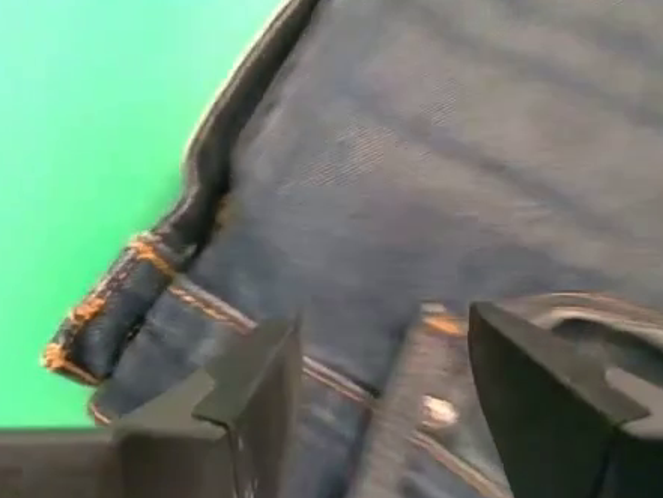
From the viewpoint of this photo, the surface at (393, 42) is 0.159 m away.
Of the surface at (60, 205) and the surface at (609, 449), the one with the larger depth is the surface at (60, 205).
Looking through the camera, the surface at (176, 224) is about 0.145 m away.
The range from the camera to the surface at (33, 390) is 0.152 m.
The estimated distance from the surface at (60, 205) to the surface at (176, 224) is 0.044 m.
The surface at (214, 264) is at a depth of 0.150 m.
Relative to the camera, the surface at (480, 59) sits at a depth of 0.164 m.
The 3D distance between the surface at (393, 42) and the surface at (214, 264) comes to 0.092 m.
